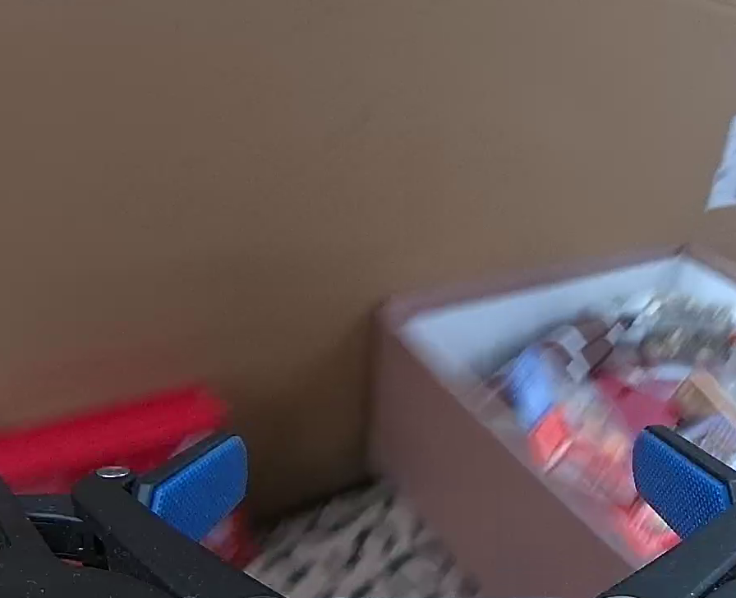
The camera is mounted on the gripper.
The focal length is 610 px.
Question: which one is more distant the surface at (558, 289) or the surface at (473, 31)
Answer: surface at (558, 289)

Question: Work out how far the surface at (386, 89) is from the camera's viewpoint. Report lengths in metres. Number only.
Answer: 0.284

Question: What is the depth value of the surface at (512, 399) in metres? Number only.
Answer: 0.335

Question: distance from camera to the surface at (652, 318) in metres? Number only.
Answer: 0.402

Question: Give the 3D distance separating the surface at (473, 31) and the surface at (558, 289). Report lengths in metres. Number only.
Answer: 0.191

Question: From the camera, how far is the surface at (292, 433) in metres? Number only.
Answer: 0.355

Question: How far does the surface at (503, 373) lie from the point of view of this shot in metres? Number only.
Answer: 0.379

